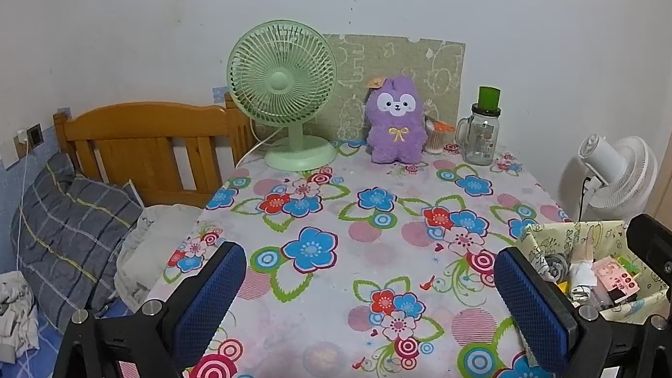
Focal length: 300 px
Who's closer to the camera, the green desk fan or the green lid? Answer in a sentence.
Looking at the green desk fan and the green lid, the camera sits closer to the green desk fan.
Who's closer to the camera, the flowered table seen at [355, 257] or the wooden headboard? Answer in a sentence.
Looking at the flowered table and the wooden headboard, the camera sits closer to the flowered table.
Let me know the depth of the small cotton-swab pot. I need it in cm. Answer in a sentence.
The distance between the lens and the small cotton-swab pot is 73 centimeters.
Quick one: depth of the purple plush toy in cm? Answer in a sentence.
The camera depth at the purple plush toy is 68 centimeters.
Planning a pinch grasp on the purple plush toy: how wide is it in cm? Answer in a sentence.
The physical width of the purple plush toy comes out to 13 centimeters.
